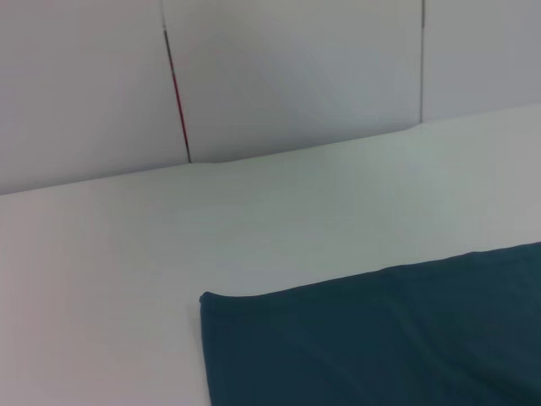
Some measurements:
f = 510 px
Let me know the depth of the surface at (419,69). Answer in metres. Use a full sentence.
The photo places the surface at (419,69) at a depth of 0.844 m.
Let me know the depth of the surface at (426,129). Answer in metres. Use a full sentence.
The photo places the surface at (426,129) at a depth of 0.859 m.
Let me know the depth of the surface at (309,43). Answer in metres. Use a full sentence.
The photo places the surface at (309,43) at a depth of 0.791 m.
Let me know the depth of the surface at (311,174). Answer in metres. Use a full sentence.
The photo places the surface at (311,174) at a depth of 0.741 m.
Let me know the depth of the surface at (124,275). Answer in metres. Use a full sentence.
The photo places the surface at (124,275) at a depth of 0.547 m.
